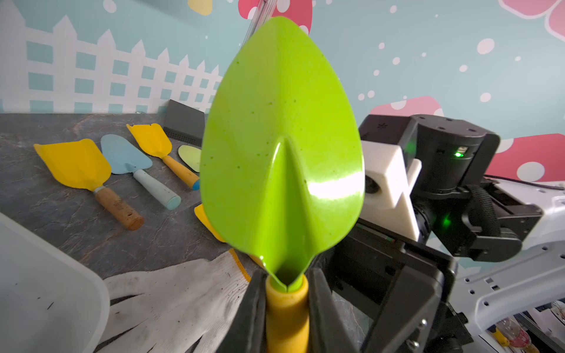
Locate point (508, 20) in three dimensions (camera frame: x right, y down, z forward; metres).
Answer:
(0.499, -0.315, 0.439)

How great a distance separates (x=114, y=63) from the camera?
1.423 ft

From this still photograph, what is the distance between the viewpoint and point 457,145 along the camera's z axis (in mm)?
151

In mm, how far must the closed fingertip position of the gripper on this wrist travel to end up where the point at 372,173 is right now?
65

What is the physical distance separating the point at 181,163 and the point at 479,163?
1.629 ft

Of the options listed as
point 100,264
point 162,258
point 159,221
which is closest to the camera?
point 100,264

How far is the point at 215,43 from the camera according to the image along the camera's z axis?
0.611 meters

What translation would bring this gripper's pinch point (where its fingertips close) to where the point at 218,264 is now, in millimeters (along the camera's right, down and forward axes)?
(-107, 90, 220)

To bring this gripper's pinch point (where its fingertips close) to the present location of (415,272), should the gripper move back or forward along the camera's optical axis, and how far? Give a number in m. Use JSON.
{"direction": "forward", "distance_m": 0.020}

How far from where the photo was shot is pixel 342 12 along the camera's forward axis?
0.576 m

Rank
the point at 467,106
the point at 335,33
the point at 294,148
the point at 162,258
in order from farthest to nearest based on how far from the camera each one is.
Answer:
the point at 335,33, the point at 467,106, the point at 162,258, the point at 294,148

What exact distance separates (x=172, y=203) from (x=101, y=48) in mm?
348

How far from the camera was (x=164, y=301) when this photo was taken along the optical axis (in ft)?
0.814

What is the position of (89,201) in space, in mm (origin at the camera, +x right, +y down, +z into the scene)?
(-293, 42, 294)

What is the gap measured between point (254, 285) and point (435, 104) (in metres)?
0.648

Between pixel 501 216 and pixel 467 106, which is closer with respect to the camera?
pixel 501 216

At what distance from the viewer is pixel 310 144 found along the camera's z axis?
67 mm

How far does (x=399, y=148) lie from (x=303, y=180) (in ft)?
0.200

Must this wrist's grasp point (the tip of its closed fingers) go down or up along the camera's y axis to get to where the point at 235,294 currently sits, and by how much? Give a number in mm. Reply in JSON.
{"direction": "down", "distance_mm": 122}

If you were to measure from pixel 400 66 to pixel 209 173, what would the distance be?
0.643m

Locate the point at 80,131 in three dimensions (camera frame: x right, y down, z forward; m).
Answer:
(-0.391, -0.071, 0.376)

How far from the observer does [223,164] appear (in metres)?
0.072

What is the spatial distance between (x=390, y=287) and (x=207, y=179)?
0.386 feet

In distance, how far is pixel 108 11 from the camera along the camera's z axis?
1.243 feet

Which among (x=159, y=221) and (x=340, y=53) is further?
(x=340, y=53)

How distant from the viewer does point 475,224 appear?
0.604ft

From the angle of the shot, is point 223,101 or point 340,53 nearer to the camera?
point 223,101
